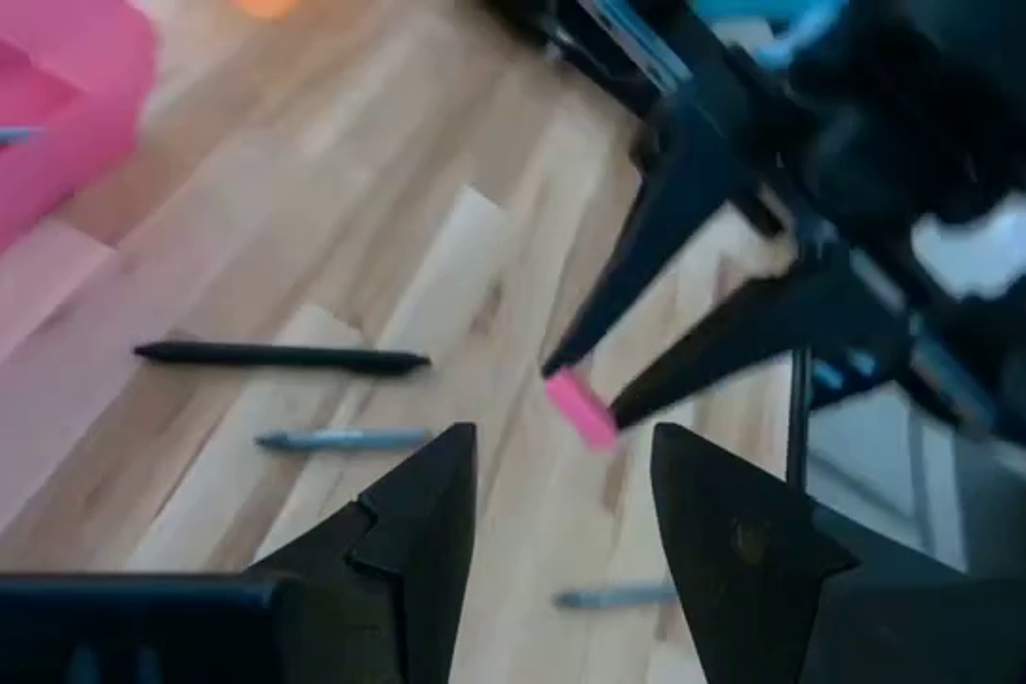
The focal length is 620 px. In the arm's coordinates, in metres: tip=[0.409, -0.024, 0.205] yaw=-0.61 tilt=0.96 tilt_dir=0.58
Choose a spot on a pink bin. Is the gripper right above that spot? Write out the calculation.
Pink bin: at (18, 63)
Going straight down, the gripper lands at: (316, 599)
Gap right in the picture: about -0.192 m
Gap up in the picture: about 0.242 m
Picture right, in the arm's axes = (cos(yaw), sin(yaw)) = (cos(-0.61), sin(-0.61)) = (0.820, -0.573)
Picture up, in the arm's axes = (-sin(yaw), cos(yaw)) = (0.573, 0.820)
Move = gap right * picture right + gap up * picture up = -0.192 * (0.820, -0.573) + 0.242 * (0.573, 0.820) = (-0.019, 0.308) m
New position = tip + move = (0.409, -0.024) + (-0.019, 0.308) = (0.390, 0.284) m
Length of the move = sqrt((-0.019)^2 + 0.308^2) = 0.309 m
Lined up (within 0.02 m)? 0.309 >= 0.02, so no
